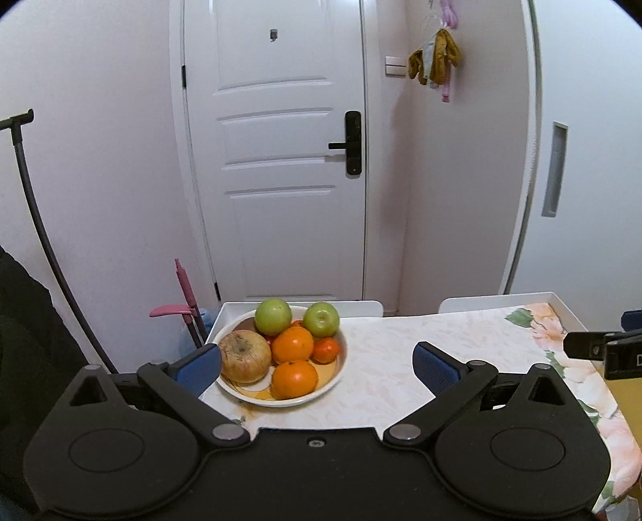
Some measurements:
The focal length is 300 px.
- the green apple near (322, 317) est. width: 0.052 m
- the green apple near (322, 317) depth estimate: 0.417 m
